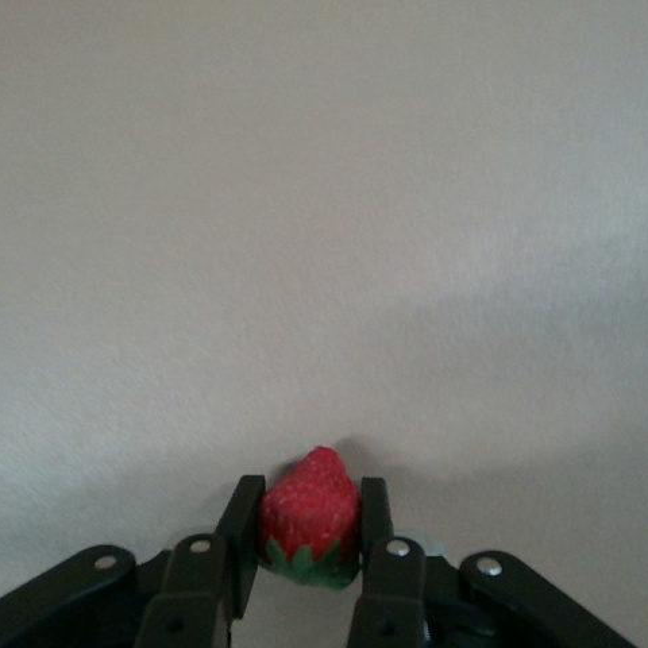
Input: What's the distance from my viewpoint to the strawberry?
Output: approx. 13.6 cm
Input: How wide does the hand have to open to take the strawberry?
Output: approx. 2.7 cm
